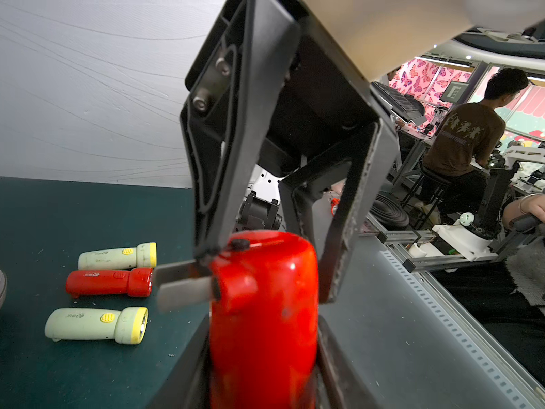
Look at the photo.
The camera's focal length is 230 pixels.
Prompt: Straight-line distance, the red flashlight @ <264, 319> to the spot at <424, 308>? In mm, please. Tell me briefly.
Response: Taking depth into account, the red flashlight @ <264, 319> and the spot at <424, 308> are 671mm apart.

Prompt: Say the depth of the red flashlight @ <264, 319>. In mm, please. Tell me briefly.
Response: Looking through the camera, the red flashlight @ <264, 319> is about 65mm away.

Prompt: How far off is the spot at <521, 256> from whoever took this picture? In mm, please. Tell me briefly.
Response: From the viewpoint of this photo, the spot at <521, 256> is 776mm away.

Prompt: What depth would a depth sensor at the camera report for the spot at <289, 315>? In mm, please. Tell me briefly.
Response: The spot at <289, 315> is at a depth of 67mm.

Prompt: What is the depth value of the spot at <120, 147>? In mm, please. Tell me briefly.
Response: Along the camera's viewing axis, the spot at <120, 147> is 610mm out.

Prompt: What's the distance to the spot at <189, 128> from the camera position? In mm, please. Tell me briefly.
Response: From the viewpoint of this photo, the spot at <189, 128> is 107mm away.

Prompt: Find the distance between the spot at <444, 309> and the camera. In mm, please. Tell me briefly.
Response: The spot at <444, 309> lies at roughly 606mm from the camera.

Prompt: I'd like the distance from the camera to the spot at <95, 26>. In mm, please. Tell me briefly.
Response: In this image, the depth of the spot at <95, 26> is roughly 458mm.

